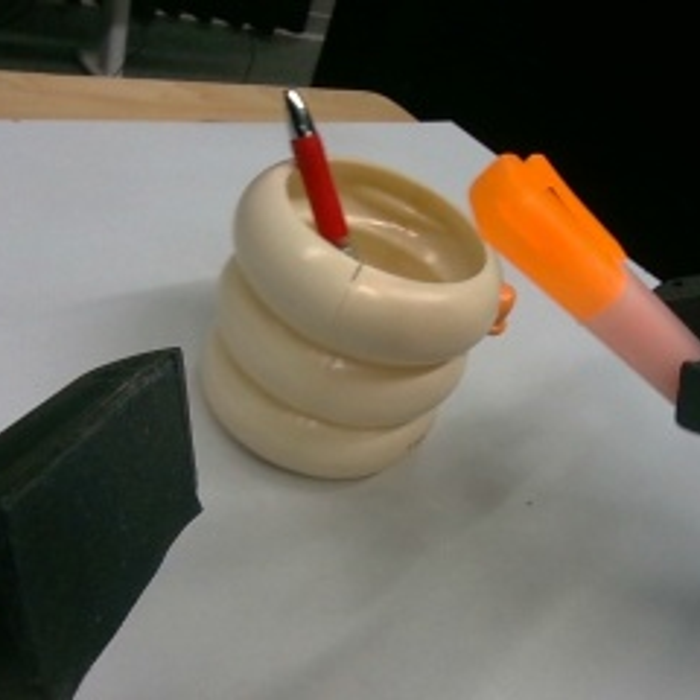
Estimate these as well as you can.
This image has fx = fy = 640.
<question>Tell me if the cream holder would slide into a 2 in opening without touching the sides.</question>
<answer>No.</answer>
<question>Tell me if the orange-capped marker at (538, 223) would slide into a 2 in opening without touching the sides.</question>
<answer>Yes.</answer>
<question>For the orange-capped marker at (538, 223) and the cream holder, which is farther from the camera? Answer in a sentence.</question>
<answer>Comparing the orange-capped marker at (538, 223) with the cream holder, the object at greater depth is the cream holder.</answer>
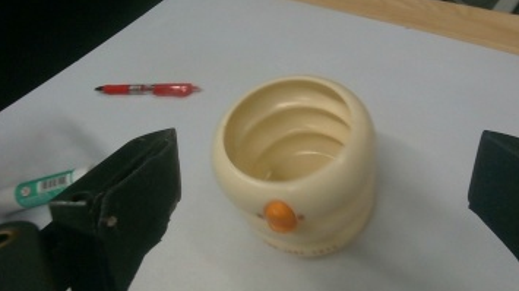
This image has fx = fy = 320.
<question>Tell me if the cup would slide into a 8.2 in opening without touching the sides.</question>
<answer>Yes.</answer>
<question>For the cup and the red pen, which is farther from the camera? Answer in a sentence.</question>
<answer>Comparing the cup with the red pen, the object at greater depth is the red pen.</answer>
